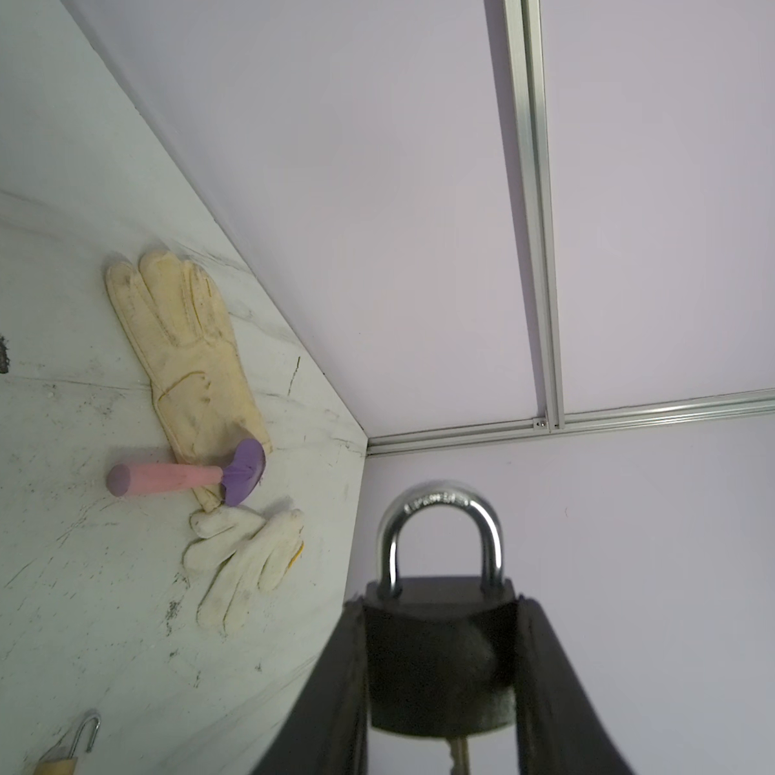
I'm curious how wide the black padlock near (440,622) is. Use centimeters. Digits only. 3.2
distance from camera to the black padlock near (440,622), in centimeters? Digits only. 8.9
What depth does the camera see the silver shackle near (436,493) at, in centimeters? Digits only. 9.6
